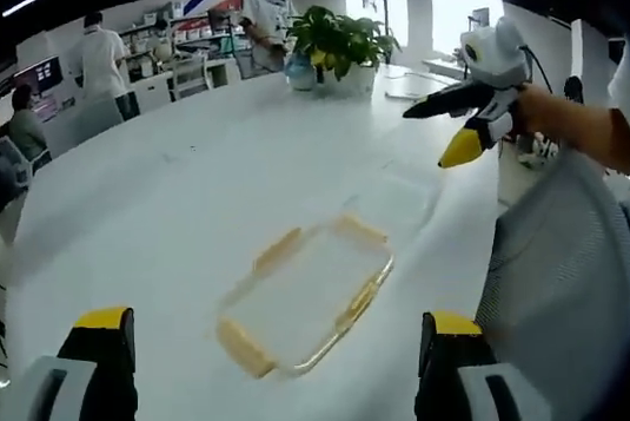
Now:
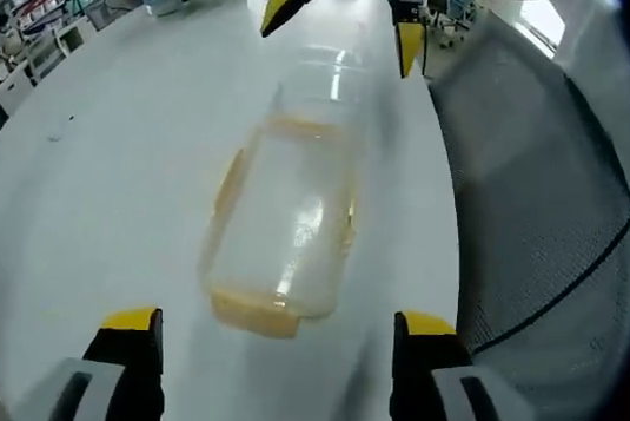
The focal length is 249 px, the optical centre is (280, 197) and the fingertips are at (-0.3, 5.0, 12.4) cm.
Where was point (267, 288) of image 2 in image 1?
[261, 333]
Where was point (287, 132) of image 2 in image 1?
[346, 232]
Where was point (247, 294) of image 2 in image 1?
[246, 331]
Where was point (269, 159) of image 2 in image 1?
[320, 248]
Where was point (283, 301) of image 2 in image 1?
[266, 346]
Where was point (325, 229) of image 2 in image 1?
[332, 312]
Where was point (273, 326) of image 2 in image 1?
[251, 362]
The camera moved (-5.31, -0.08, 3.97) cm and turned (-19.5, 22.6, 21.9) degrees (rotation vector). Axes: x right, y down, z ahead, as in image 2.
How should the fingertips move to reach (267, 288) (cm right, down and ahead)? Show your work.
In image 1: (261, 333)
Lens distortion: too large to triangulate
Estimated depth ≈ 17.5 cm
Right of the camera ≈ -1.0 cm
Down from the camera ≈ 6.6 cm
From the fingertips = (right, down, depth) - fingertips = (-1.0, 6.6, 17.5) - (-0.3, 5.0, 12.4) = (-0.7, 1.6, 5.1) cm
Would closing now pinch that exact spot? no
